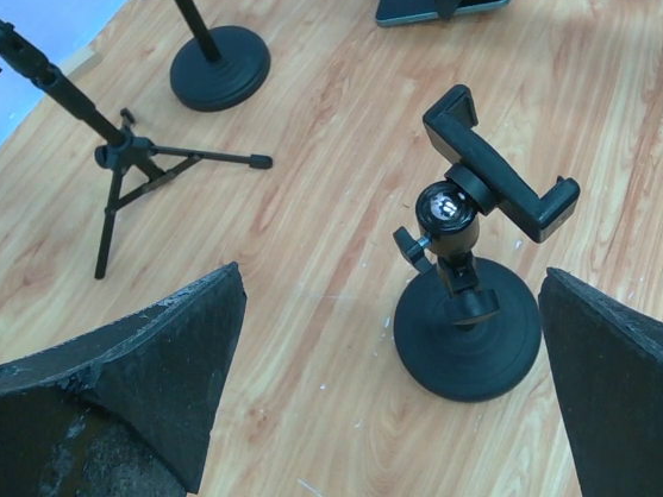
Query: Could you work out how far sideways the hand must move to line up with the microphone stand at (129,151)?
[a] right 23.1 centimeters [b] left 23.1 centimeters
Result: [b]
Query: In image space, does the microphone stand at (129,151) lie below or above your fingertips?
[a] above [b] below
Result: [a]
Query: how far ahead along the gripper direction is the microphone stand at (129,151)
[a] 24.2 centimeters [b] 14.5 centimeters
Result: [a]
